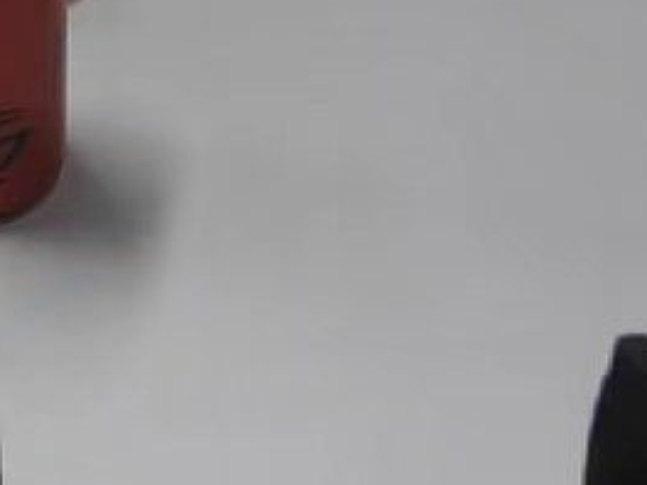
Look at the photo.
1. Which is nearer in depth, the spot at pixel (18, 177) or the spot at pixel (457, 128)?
The spot at pixel (18, 177)
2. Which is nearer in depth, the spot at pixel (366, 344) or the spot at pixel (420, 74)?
The spot at pixel (366, 344)
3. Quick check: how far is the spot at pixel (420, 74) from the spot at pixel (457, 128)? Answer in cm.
Around 3 centimetres
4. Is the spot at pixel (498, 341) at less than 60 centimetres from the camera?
Yes
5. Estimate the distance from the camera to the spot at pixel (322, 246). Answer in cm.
Around 41 centimetres
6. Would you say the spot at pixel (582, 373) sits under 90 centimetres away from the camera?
Yes
